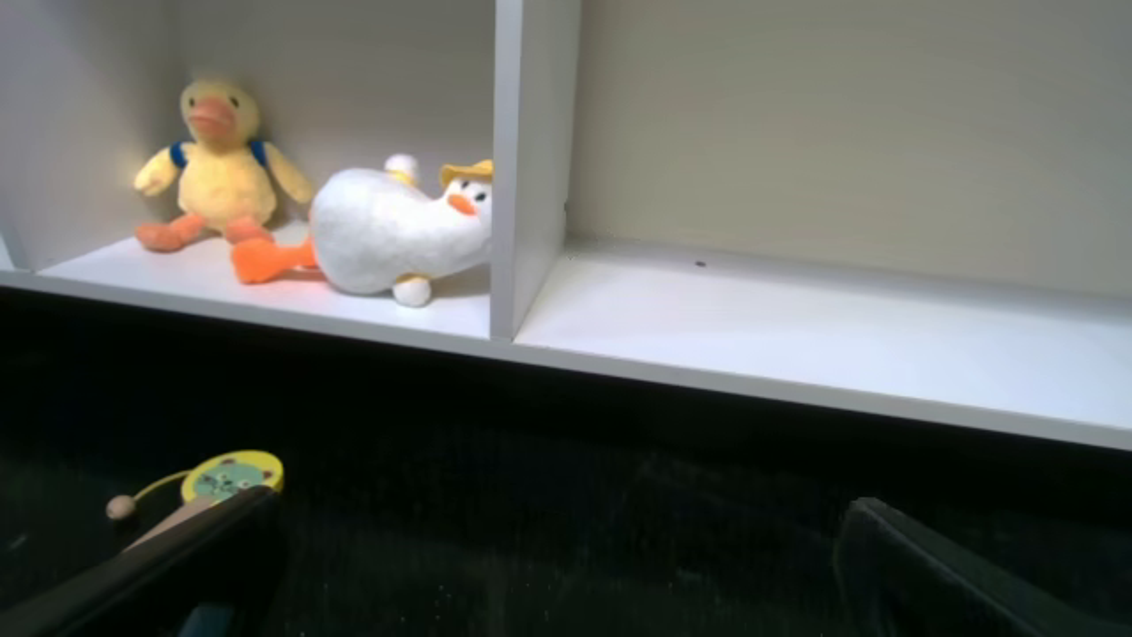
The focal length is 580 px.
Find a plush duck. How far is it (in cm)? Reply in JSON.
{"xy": [221, 161], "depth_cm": 41.7}
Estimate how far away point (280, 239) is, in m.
0.44
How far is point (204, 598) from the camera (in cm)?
7.4
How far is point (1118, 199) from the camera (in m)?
0.41
